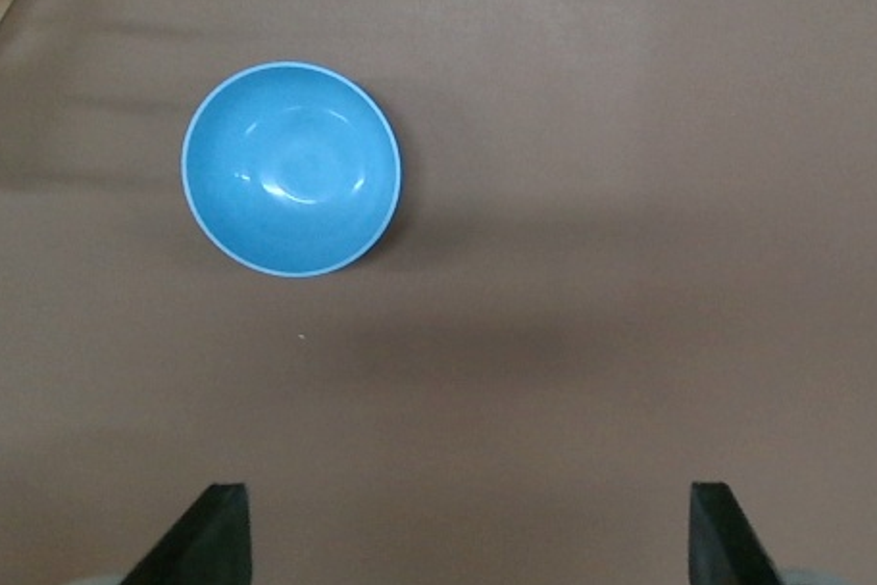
Ignore everything else; how wide is the blue bowl at pixel x=289, y=160?
~13.4 cm

depth from camera for the blue bowl at pixel x=289, y=160
~50.2 cm

